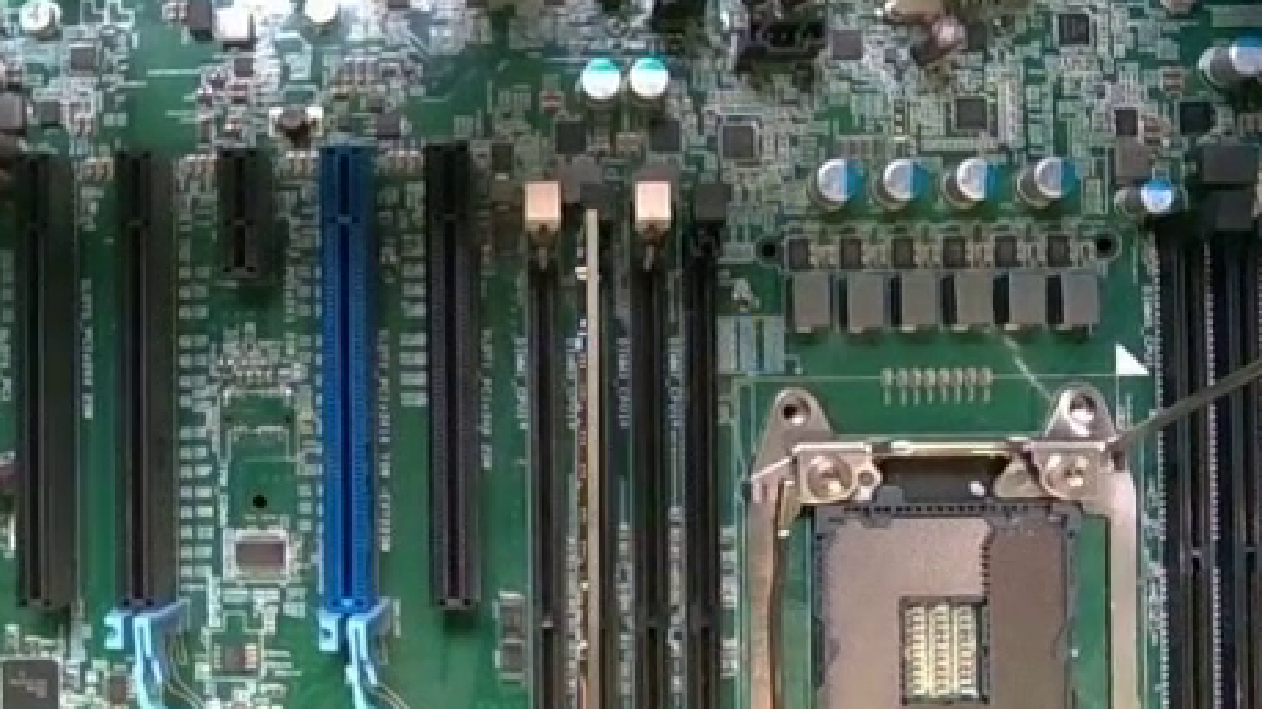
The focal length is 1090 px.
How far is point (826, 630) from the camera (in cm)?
21.2
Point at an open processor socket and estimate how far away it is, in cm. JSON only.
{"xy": [947, 644], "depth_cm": 21.3}
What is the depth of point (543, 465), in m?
0.215
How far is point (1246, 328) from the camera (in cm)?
20.9
